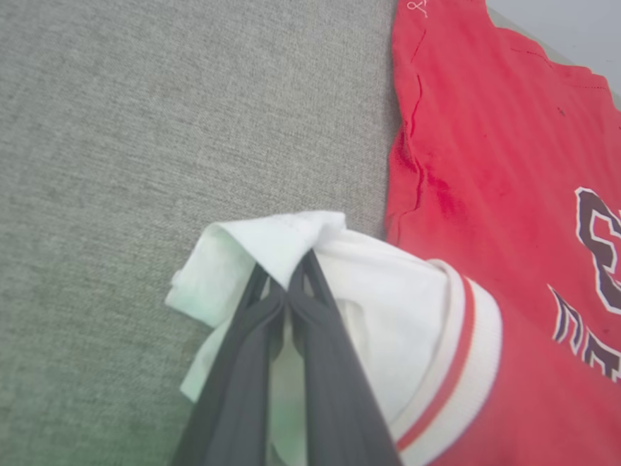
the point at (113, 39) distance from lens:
13.0 centimetres
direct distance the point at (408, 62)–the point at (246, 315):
16.5 centimetres
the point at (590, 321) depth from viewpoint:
17.2 centimetres
